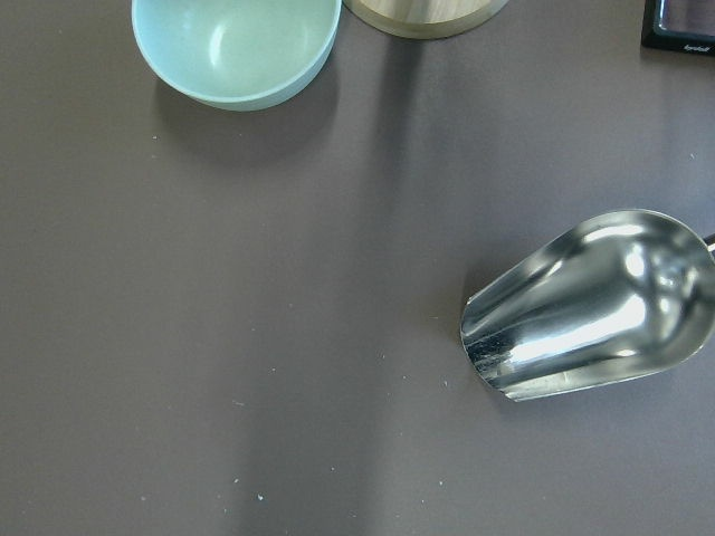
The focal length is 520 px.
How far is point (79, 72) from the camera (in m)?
0.39
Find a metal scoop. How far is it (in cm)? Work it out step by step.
Position in the image: (592, 303)
Edge pixels: (575, 227), (607, 385)
Apparent span = √((607 − 575)² + (385 − 227)²) = 161 px
Real span ≈ 10.3 cm
Depth = focal length × real span / apparent span = 520 × 10.3 / 161 = 33.3 cm
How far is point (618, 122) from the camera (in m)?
0.36
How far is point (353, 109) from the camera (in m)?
0.38
